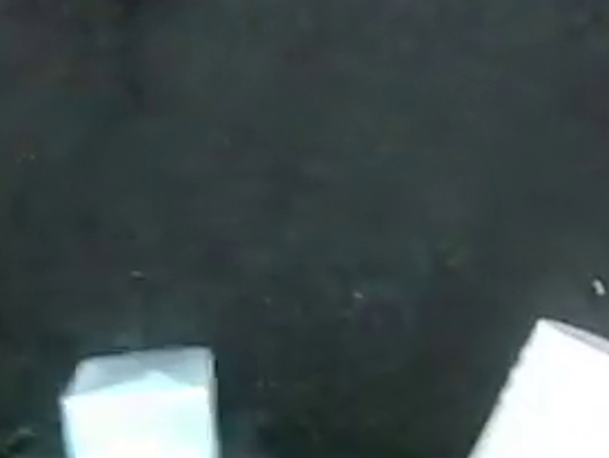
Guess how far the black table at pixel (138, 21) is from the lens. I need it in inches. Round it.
5 inches
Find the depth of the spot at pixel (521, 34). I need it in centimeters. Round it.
12 centimeters
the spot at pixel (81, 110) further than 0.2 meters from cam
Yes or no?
no
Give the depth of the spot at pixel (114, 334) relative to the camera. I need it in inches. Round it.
5 inches
